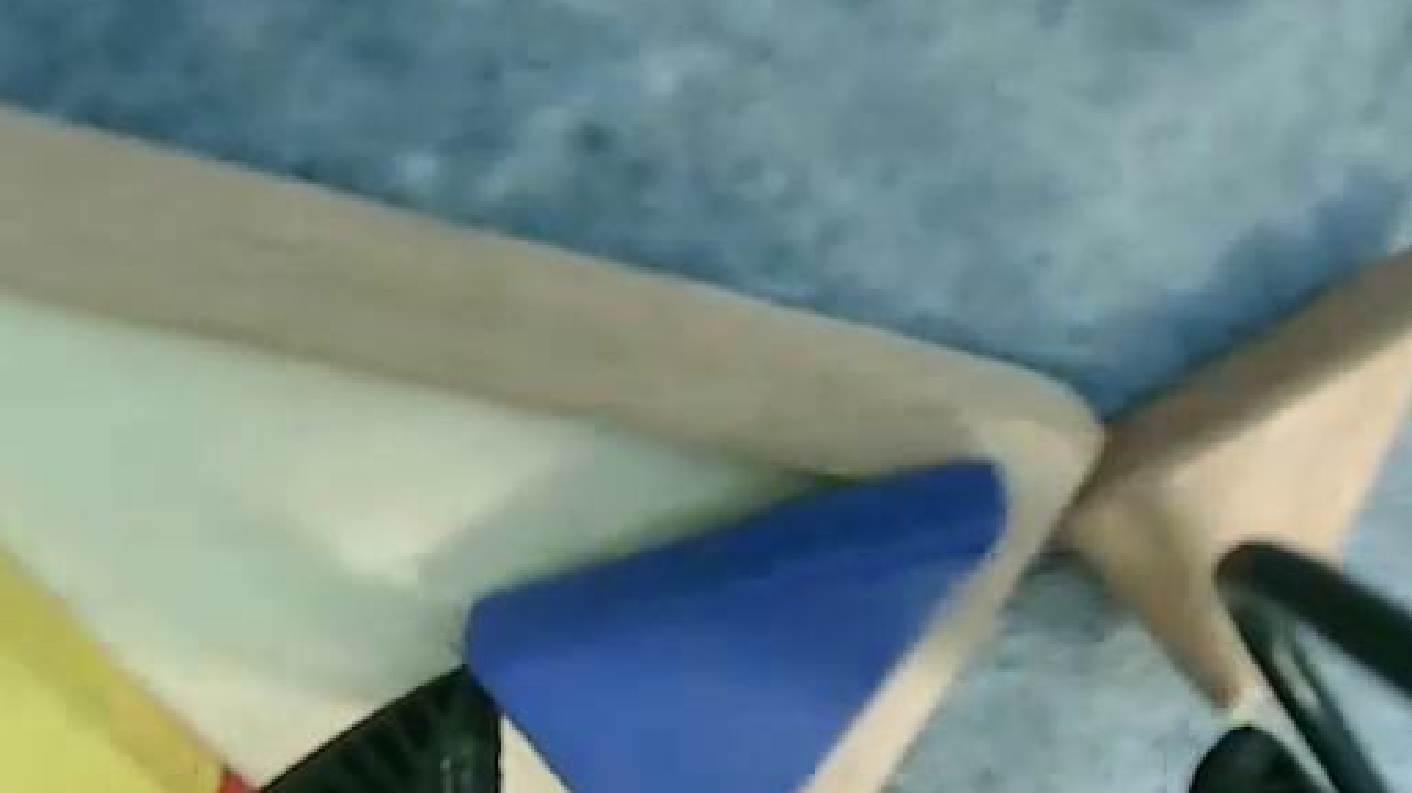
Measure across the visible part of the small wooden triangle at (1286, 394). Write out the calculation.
Real size ≈ 3.3 cm
Edges: (1145, 617), (1365, 270)
Size in the image = √((1365 − 1145)² + (617 − 270)²) = 411 px
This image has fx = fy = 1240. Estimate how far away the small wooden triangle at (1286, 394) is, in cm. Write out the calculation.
Depth = focal length × real size ÷ size in the image = 1240 × 3.3 ÷ 411 = 10.0 cm
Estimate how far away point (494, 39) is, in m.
0.09
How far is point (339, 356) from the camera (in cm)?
9.2
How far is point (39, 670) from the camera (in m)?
0.11
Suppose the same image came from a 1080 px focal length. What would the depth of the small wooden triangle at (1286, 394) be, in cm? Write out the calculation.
Depth = focal length × real size ÷ size in the image = 1080 × 3.3 ÷ 411 = 8.7 cm
